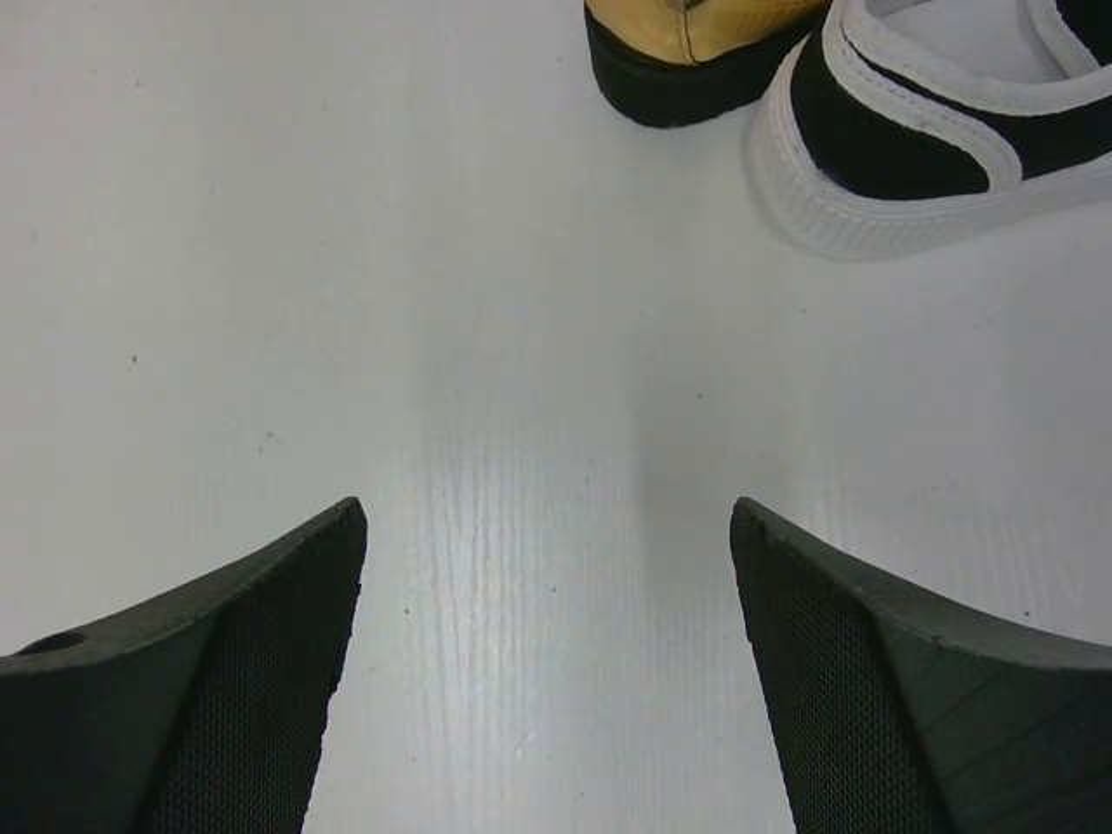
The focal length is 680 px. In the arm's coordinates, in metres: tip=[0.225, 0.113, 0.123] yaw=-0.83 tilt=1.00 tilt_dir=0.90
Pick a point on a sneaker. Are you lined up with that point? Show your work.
Sneaker: pixel (932, 122)
Going straight down, the gripper lands at: (619, 505)
Gap right in the image ≈ 0.096 m
Gap up in the image ≈ 0.101 m
Image right, in the arm's axes = (cos(yaw), sin(yaw)) = (cos(-0.83), sin(-0.83)) = (0.675, -0.738)
Image up, in the arm's axes = (-sin(yaw), cos(yaw)) = (0.738, 0.675)
Move = gap right × image right + gap up × image up = 0.096 × (0.675, -0.738) + 0.101 × (0.738, 0.675) = (0.139, -0.003) m
New position = tip + move = (0.225, 0.113) + (0.139, -0.003) = (0.364, 0.110) m
Distance to move = √(0.139² + (-0.003)²) = 0.139 m
Lined up (within 0.02 m)? 0.139 ≥ 0.02, so no
